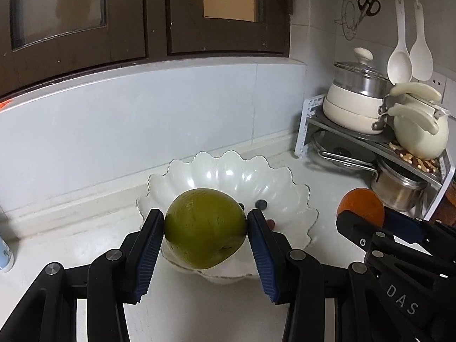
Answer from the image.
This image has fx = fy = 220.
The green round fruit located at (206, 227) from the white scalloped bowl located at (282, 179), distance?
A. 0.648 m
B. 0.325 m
B
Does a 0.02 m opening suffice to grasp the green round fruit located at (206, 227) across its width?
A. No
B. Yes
A
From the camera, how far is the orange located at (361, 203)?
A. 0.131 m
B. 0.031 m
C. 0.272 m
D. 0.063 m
A
